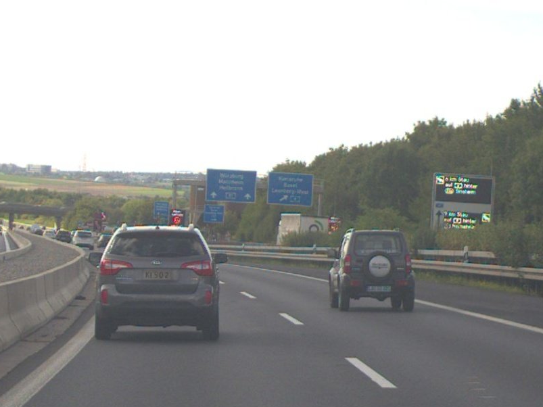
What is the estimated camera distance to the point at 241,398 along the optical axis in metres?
21.8

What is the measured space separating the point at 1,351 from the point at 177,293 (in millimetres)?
4995

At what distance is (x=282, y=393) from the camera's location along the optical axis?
22.4 meters

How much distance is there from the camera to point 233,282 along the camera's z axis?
1281 inches

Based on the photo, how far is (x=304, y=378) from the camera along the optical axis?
24792 mm

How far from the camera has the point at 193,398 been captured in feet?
71.1

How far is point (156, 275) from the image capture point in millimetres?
32087

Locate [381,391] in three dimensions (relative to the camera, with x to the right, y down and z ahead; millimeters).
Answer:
(1097, 1865, 23159)

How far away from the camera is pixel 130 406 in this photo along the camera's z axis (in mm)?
20663

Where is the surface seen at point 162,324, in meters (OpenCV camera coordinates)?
(-1.55, 1.71, 32.95)

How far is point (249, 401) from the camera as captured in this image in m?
21.1

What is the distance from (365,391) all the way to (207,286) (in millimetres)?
9528

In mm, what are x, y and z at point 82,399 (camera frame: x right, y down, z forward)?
(-1771, 1818, 21604)

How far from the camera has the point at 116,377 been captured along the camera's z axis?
24811mm

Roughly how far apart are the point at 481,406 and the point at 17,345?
34.1 feet
